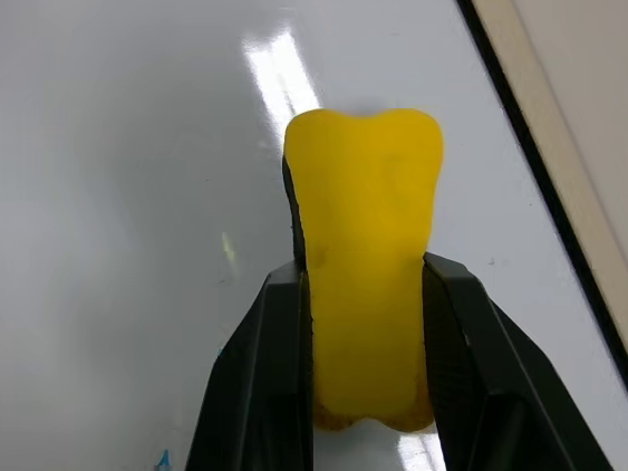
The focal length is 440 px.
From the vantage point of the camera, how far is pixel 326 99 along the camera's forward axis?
0.389 ft

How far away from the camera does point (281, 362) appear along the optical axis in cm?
6.6

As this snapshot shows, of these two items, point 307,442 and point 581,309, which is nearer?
point 307,442

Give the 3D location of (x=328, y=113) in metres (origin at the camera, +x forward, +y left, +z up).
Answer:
(0.098, -0.003, 0.027)

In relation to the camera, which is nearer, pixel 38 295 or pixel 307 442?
pixel 307 442

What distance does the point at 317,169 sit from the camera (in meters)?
0.095

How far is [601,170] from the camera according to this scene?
118mm

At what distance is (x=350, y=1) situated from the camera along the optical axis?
120mm

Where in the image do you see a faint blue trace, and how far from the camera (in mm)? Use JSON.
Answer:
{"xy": [160, 470], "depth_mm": 108}

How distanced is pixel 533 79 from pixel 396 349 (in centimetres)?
8.4

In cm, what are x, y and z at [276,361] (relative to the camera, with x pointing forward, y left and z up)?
(6.7, 0.6, -1.9)

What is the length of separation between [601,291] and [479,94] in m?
0.062

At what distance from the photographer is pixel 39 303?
0.111 meters

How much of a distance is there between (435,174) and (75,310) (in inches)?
3.72

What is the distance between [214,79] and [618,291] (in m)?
0.123

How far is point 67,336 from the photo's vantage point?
110 millimetres

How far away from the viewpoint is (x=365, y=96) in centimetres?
11.8
